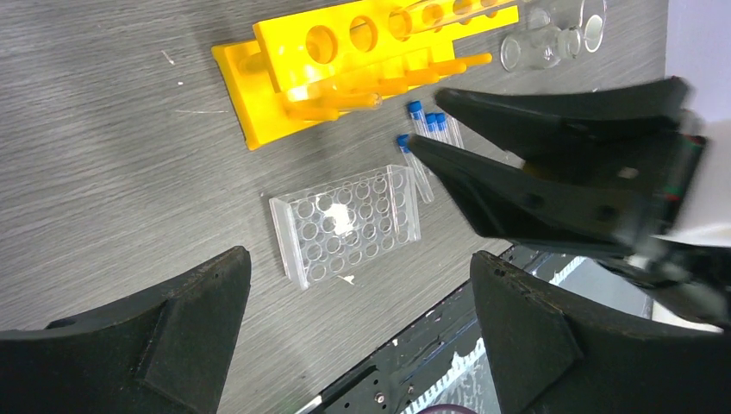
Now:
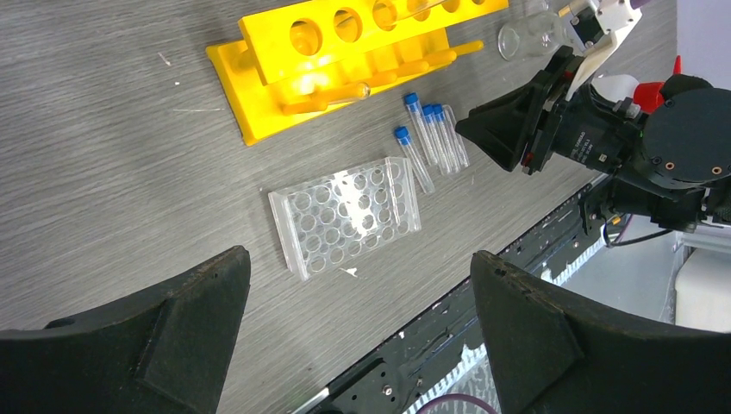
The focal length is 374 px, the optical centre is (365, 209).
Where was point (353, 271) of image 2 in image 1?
[351, 278]
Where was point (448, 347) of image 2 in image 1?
[439, 354]
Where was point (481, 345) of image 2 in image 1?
[471, 352]
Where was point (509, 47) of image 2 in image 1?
[511, 58]
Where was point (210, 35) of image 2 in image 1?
[217, 35]
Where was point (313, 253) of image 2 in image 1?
[313, 261]
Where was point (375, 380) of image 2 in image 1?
[368, 388]
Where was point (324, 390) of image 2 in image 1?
[317, 398]
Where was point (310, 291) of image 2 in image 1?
[307, 299]
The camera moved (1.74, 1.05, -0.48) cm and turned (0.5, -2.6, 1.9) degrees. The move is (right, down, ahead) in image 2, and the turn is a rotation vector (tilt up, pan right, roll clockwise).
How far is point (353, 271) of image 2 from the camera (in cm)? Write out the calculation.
Same point in image 1: (351, 278)
Lens distortion: small
With the camera's turn undone = (351, 278) rotated by (-0.5, 2.6, -1.9) degrees = (370, 281)
Shift in x = 370 - 353 = 17 px
Pixels from centre = 370 - 365 = 5 px
Depth = (focal length × move right - pixels from centre × move ahead) / shift = (374 × 1.74 - 5 × (-0.48)) / 17 = (650.76 - (-2.4)) / 17 = 653.16 / 17 = 38.4 cm
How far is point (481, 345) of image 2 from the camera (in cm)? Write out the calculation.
Same point in image 1: (471, 352)
Lens distortion: small
With the camera's turn undone = (471, 352) rotated by (-0.5, 2.6, -1.9) degrees = (495, 354)
Shift in x = 495 - 481 = 14 px
Pixels from centre = 495 - 365 = 130 px
Depth = (focal length × move right - pixels from centre × move ahead) / shift = (374 × 1.74 - 130 × (-0.48)) / 14 = (650.76 - (-62.4)) / 14 = 713.16 / 14 = 50.9 cm
